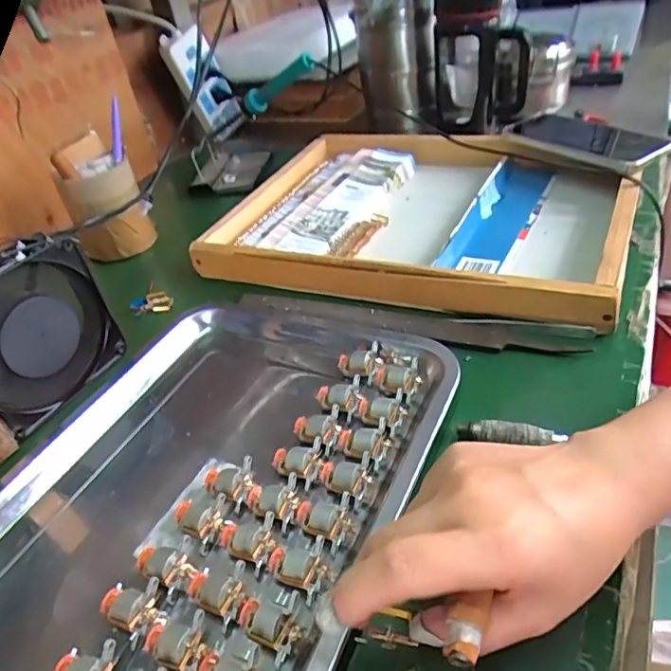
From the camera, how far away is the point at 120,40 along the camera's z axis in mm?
832

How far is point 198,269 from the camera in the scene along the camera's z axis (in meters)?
0.563

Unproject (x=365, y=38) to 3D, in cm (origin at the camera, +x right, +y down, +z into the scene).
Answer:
(4.7, -46.7, 83.3)

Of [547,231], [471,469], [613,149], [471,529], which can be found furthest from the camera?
[613,149]

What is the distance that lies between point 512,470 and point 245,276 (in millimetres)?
373

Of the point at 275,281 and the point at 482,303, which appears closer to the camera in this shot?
the point at 482,303

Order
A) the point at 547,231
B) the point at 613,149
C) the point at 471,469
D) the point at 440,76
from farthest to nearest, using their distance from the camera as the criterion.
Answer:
the point at 440,76 > the point at 613,149 > the point at 547,231 > the point at 471,469

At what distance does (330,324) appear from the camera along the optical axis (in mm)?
439

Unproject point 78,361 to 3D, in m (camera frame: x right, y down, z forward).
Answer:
(-0.222, 0.022, 0.456)

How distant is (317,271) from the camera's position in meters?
0.489

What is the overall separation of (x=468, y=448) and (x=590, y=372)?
0.184 metres

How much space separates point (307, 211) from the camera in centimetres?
58.9

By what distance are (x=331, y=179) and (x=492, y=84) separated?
0.349m

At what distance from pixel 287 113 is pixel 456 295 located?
0.633 m

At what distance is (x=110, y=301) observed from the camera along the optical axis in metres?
0.686

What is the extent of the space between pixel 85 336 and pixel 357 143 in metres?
0.458

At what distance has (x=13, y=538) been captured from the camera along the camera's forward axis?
43.1cm

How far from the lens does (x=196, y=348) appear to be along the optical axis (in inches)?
18.72

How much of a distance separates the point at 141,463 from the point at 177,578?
0.288 metres

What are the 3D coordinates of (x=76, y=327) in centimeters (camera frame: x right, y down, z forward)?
(-21.3, -0.7, 43.5)

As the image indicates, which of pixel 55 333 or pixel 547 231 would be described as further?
pixel 547 231

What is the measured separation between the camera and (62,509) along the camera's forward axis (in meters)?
0.458
